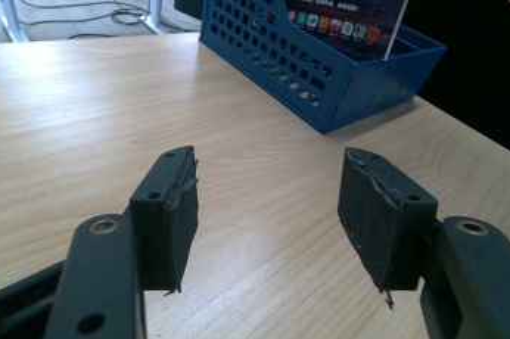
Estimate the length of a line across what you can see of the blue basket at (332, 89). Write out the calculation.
Physical size ~ 32.4 cm
Edge pixels: (207, 45), (416, 91)
Size in the image = sqrt((416 - 207)**2 + (91 - 45)**2) = 214 px
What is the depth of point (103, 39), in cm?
41.5
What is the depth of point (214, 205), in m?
0.26
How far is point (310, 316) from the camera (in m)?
0.21
